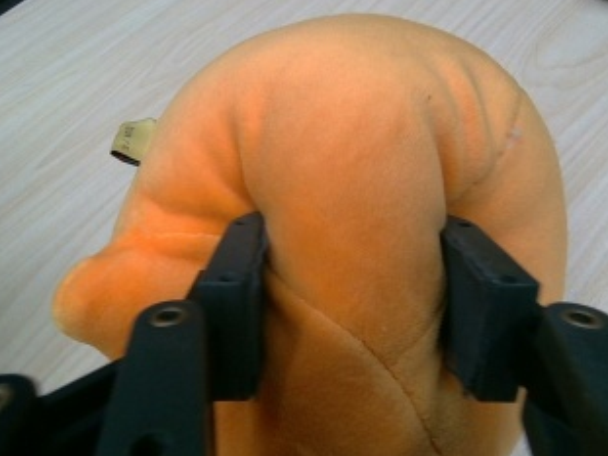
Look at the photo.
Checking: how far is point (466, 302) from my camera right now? 8.0 centimetres
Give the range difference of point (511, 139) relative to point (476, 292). 2.6 centimetres
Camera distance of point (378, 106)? 8.6 centimetres
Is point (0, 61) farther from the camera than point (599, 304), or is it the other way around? point (0, 61)
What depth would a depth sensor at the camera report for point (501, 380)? 7.6 centimetres
